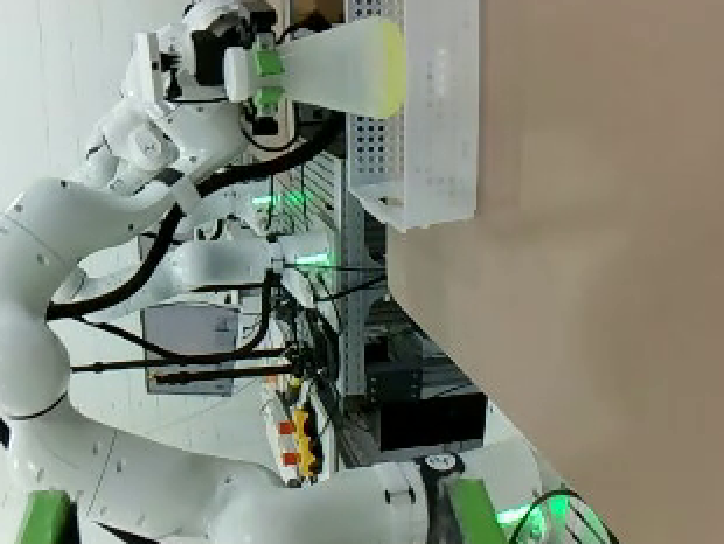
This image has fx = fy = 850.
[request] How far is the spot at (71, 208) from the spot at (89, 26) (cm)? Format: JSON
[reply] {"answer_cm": 379.2}
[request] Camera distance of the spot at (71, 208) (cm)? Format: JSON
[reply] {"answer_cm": 87.3}
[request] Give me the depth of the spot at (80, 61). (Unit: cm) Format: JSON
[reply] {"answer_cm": 430.1}
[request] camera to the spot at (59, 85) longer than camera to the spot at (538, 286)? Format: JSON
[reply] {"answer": true}
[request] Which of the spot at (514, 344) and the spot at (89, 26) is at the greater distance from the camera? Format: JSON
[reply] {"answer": "spot at (89, 26)"}
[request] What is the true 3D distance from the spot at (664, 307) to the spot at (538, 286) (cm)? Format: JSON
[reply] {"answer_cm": 17.8}
